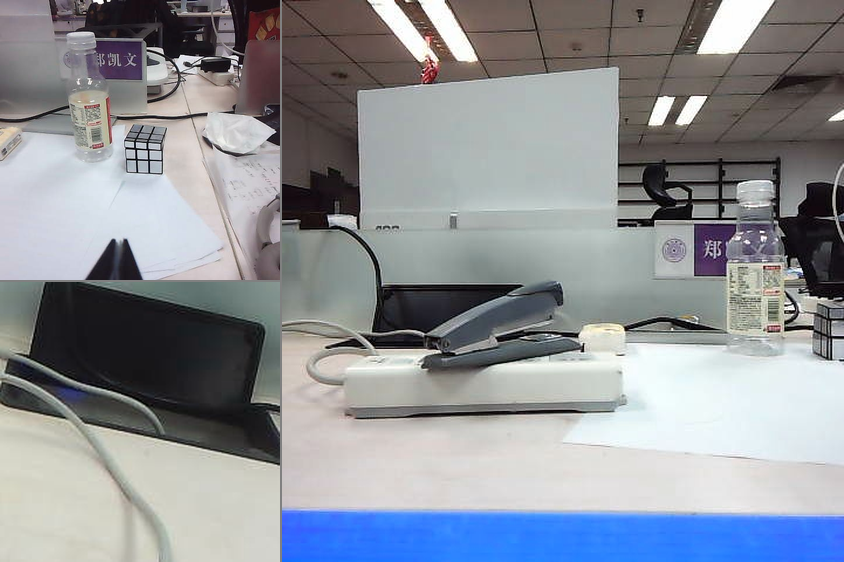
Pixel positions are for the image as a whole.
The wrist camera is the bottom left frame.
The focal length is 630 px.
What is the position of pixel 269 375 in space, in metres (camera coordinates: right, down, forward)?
(0.137, -0.050, 0.689)

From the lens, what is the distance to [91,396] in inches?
22.63

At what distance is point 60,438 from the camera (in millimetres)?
495

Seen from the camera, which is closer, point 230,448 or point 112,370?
point 230,448

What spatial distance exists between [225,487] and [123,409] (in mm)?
122

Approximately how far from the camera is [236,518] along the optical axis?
1.533 ft

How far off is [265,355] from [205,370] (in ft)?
0.275

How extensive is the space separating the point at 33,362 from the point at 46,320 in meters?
0.049

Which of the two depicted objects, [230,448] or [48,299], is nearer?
[230,448]

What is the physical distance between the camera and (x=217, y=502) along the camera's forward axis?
48.0 centimetres

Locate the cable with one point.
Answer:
(165, 560)

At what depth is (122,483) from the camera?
46.0 cm

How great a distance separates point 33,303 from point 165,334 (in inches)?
5.39

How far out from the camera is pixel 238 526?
0.459 meters

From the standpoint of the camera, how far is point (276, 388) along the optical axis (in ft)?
2.287

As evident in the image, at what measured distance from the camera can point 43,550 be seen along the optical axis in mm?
377

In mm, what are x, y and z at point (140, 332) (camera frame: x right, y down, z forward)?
(0, -87, 616)
